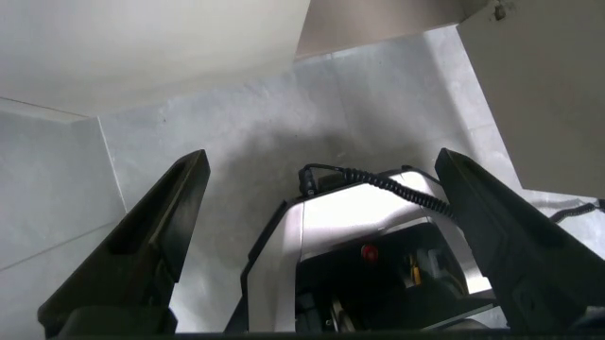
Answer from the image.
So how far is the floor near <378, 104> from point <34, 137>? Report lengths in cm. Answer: 65
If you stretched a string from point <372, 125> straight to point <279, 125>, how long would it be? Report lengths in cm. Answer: 22
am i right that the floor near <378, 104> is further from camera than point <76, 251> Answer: yes
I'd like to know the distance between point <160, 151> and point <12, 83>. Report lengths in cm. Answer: 38
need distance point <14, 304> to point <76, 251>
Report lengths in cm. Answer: 14
